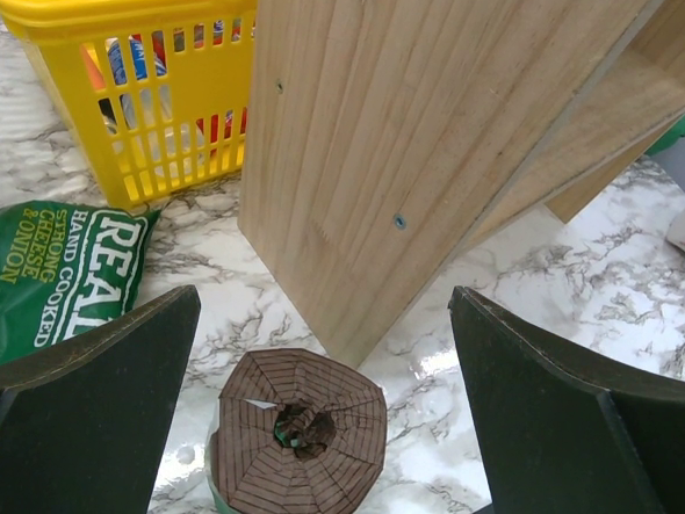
1. Would the yellow basket at (x=157, y=134) mostly fit inside a crop of the image's left half?
1: no 2: yes
2
2. Would the snack bag at (x=53, y=267) sit on the right once the photo is rotated through 180 degrees?
1: yes 2: no
1
3. Splitting the photo down the middle, which half would be wrong to throw away if the part of the yellow basket at (x=157, y=134) is needed, left or right?
1: right 2: left
2
4. Sliding the camera sideways to centre the snack bag at (x=53, y=267), which way should it move, right or left?
1: right 2: left
2
